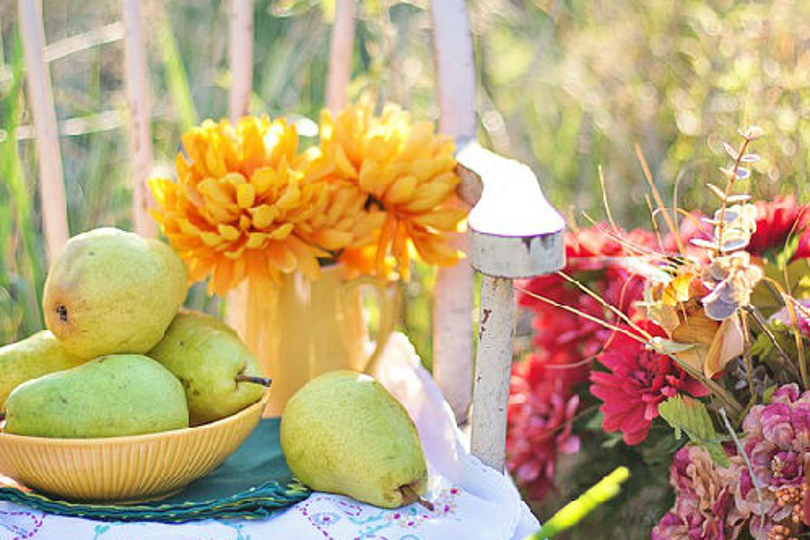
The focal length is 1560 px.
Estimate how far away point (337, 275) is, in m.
0.88
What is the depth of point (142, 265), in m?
0.79
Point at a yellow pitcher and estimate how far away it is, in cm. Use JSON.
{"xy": [311, 326], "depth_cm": 87.6}
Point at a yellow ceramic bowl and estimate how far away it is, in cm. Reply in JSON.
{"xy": [113, 456], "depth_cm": 75.0}
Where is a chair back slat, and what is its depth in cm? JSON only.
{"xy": [36, 64], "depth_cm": 90.4}
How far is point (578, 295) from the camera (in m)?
0.95
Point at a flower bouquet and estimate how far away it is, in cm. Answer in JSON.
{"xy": [309, 230], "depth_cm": 83.1}
